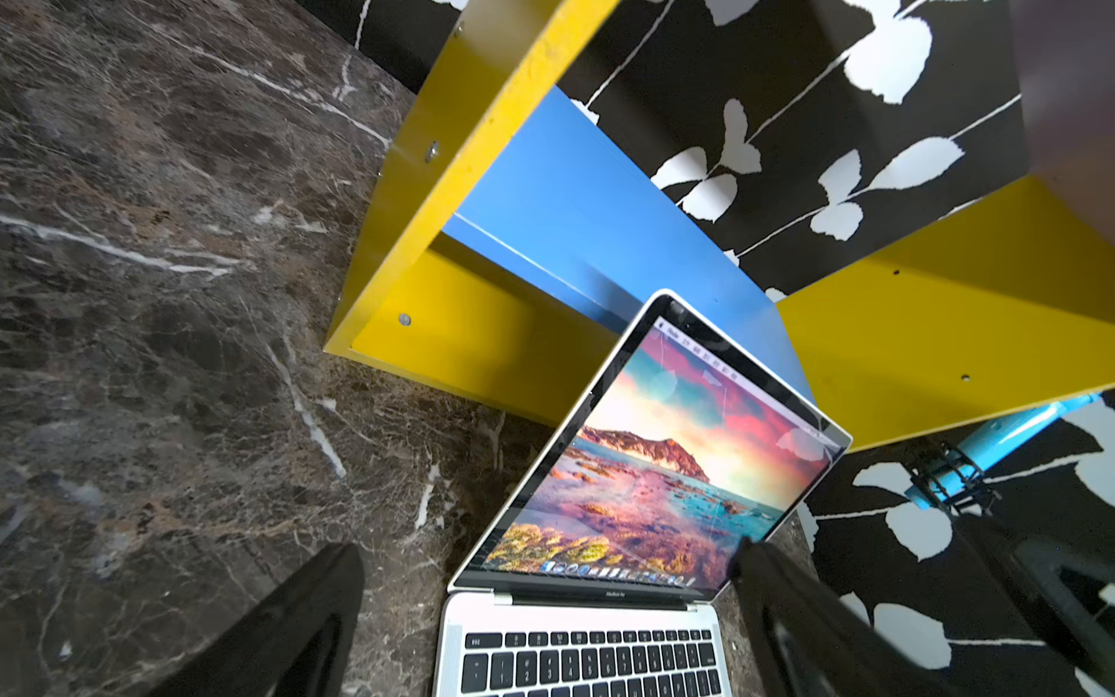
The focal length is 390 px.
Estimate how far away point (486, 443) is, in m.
0.304
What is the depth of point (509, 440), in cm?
31.9
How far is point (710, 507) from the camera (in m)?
0.294
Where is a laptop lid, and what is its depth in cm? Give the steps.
Location: (691, 448)
Edge pixels: (570, 596), (758, 361)
Size in the image = √((758 − 570)² + (596 − 361)²) = 301 px
True size ≈ 20.2 cm
Distance = focal length × true size ÷ size in the image = 390 × 20.2 ÷ 301 = 26.2 cm
